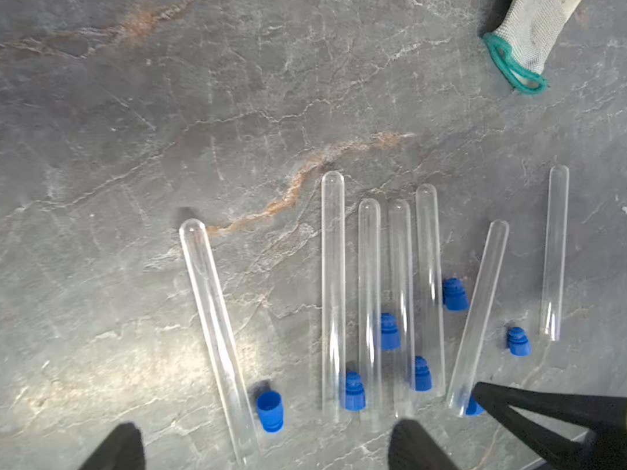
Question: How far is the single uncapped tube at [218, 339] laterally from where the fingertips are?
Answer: 22 mm to the left.

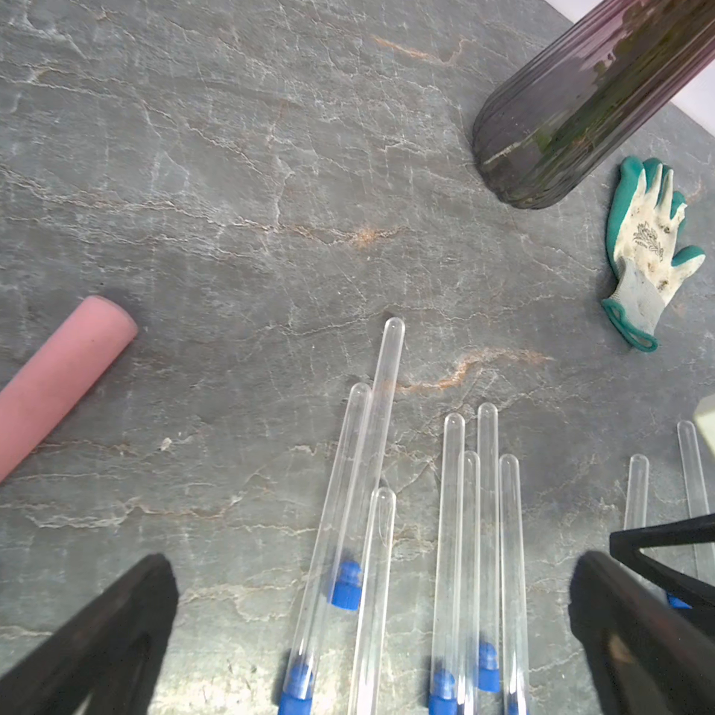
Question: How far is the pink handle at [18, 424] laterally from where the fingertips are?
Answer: 136 mm to the left.

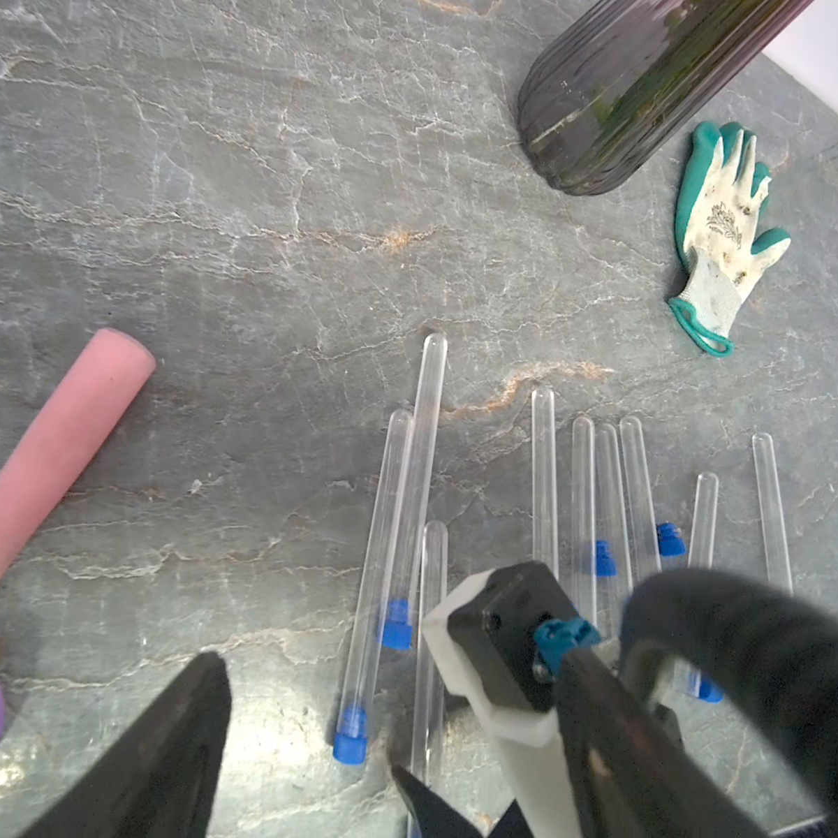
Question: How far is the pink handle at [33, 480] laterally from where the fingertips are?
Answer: 127 mm to the left.

